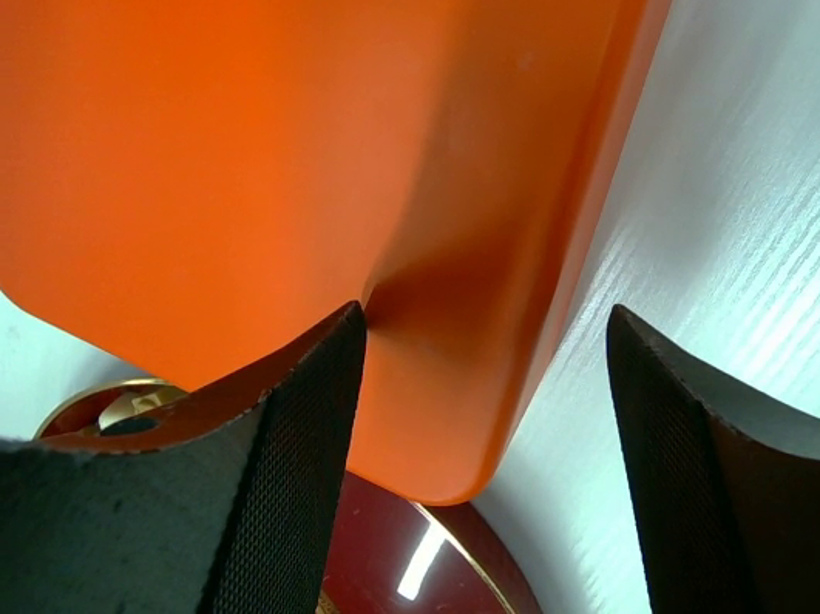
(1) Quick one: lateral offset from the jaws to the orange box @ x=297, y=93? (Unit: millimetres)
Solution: Left by 43 millimetres
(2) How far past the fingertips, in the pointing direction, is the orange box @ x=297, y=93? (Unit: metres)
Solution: 0.033 metres
